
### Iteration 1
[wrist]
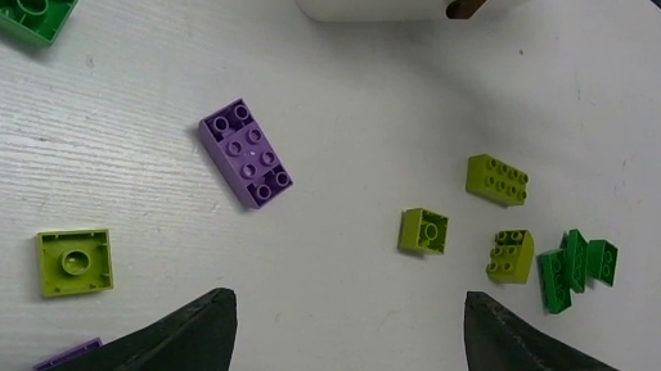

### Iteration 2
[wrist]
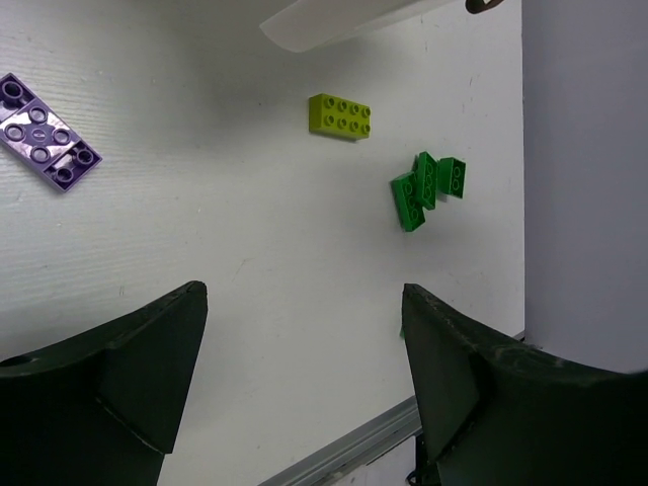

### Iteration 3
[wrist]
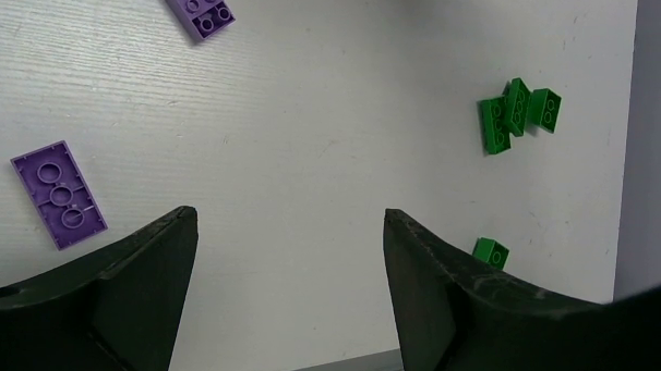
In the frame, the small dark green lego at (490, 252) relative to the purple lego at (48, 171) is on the right.
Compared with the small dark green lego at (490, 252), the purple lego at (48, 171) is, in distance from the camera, closer.
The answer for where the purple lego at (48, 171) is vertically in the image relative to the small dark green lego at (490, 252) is up.
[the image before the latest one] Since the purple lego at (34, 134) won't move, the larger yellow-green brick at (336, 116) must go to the left in the image to meet it.
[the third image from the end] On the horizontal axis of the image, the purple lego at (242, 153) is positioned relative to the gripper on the left.
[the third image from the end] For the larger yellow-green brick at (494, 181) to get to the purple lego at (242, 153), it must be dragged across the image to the left.
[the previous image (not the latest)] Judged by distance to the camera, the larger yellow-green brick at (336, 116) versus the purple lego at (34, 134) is farther.
